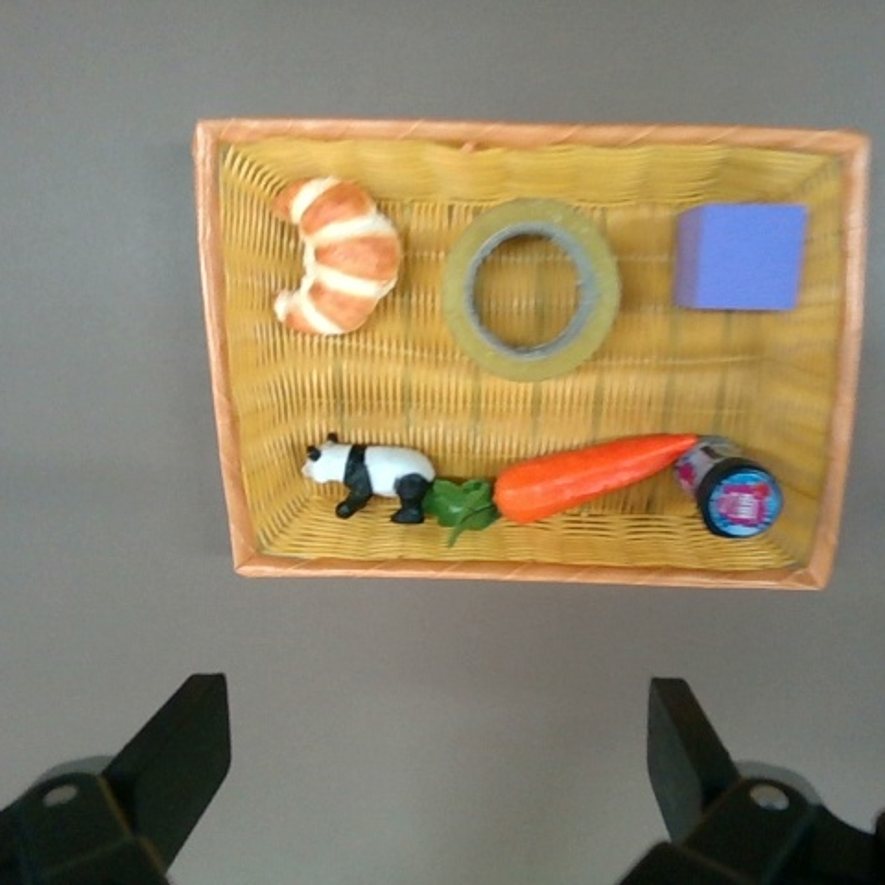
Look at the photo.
The basket at [766, 378] is smaller than the tape in real life: false or true?
Answer: false
With x counting up from the image's left edge, would assigning the tape's x to the croissant by mistake give an x that is too small or too large?
Answer: too large
Which way should the wrist camera pan, left or right, to bring the basket at [766, 378] to the middle of the image?
Answer: right
Suppose a toy car drives from the basket at [766, 378] straight to the photo's left side. Does it have to cross the middle of the photo?
Answer: yes
Suppose a pointer is wrongly resting on the croissant instead of the tape. To fix it, should it slide right or left in the picture?
Answer: right
